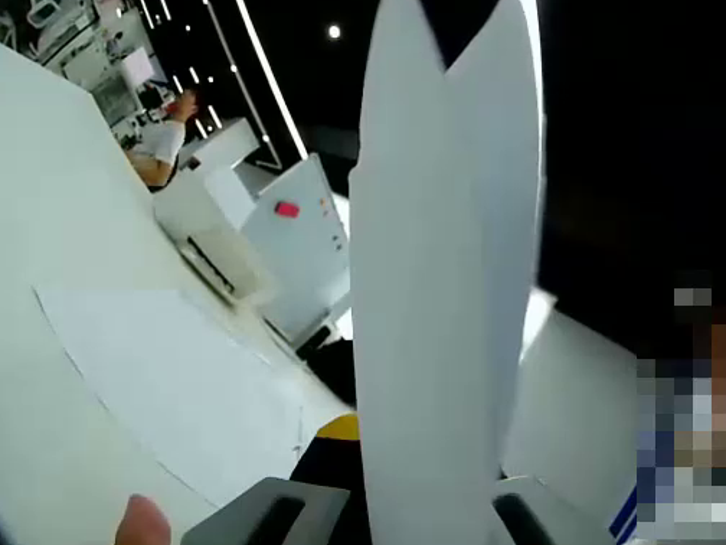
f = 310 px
Compared with the white printer at (222, 244), the red magnet at (288, 209) is farther from the lens by 0.478 m.
The segment joining the red magnet at (288, 209) and the white printer at (222, 244) has a length of 0.516 m.
The actual distance between the point at (229, 404) and the single flat sheet at (175, 369) is close to 0.068 m.
